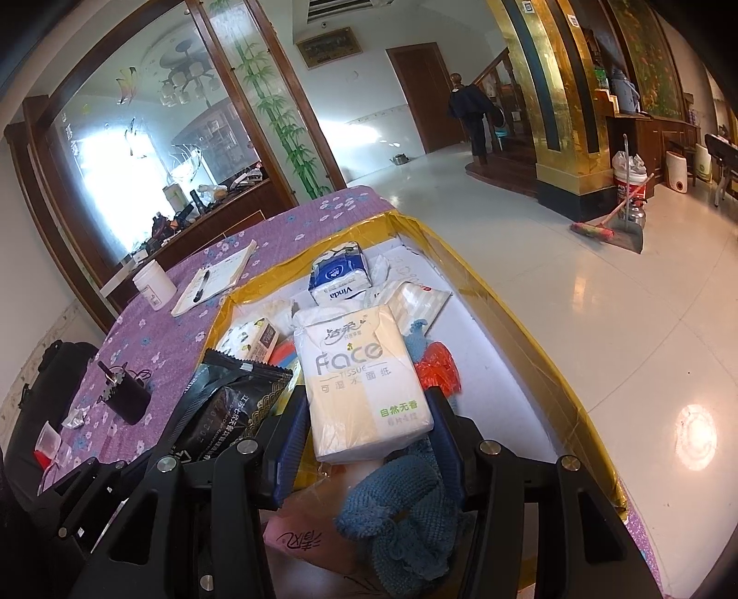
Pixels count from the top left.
(1) What's the depth to pixel (581, 266), in millimetres?
Solution: 1169mm
(2) What's the depth to pixel (418, 142), in millimetres?
Solution: 4029mm
(3) What's the depth to pixel (263, 348), in millimetres?
Solution: 211mm
(4) What's the depth to pixel (482, 408), in millimetres?
Solution: 140mm
(5) What's the depth to pixel (554, 475), in millimetres?
Solution: 61mm
(6) What's the depth to pixel (516, 159), in millimetres?
Solution: 2096mm
(7) depth from camera for pixel (299, 118)
Give it in millimetres.
Solution: 1088mm
